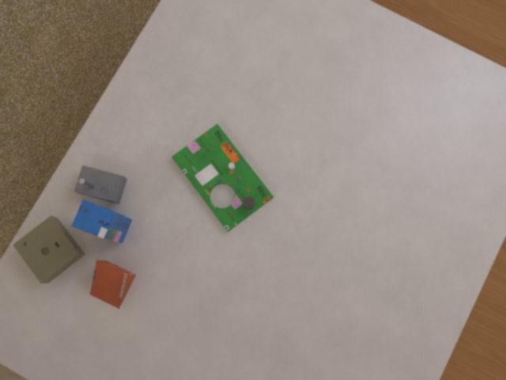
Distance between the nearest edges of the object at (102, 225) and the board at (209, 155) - 4.9 inches
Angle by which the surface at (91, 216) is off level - 0°
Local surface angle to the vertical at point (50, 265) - 90°
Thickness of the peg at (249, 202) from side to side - 0.8 inches
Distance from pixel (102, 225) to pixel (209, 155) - 9.4 inches
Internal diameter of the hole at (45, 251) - 0.6 inches
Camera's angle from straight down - 9°
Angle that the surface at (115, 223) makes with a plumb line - 0°
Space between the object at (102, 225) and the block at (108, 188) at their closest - 0.6 inches
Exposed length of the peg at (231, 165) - 0.6 inches
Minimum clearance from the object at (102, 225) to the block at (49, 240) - 1.4 inches
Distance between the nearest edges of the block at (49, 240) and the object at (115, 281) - 1.6 inches
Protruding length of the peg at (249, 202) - 0.9 inches
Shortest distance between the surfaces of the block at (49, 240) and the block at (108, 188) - 2.3 inches
